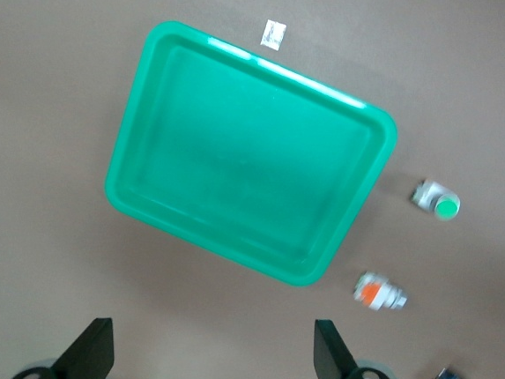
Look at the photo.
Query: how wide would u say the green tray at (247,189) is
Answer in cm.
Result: Somewhere near 33.7 centimetres.
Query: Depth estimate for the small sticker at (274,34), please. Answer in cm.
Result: 42.0 centimetres or so.
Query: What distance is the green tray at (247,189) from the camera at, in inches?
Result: Roughly 19.4 inches from the viewpoint.
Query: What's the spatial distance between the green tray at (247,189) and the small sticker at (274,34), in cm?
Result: I'd say 20.6 centimetres.
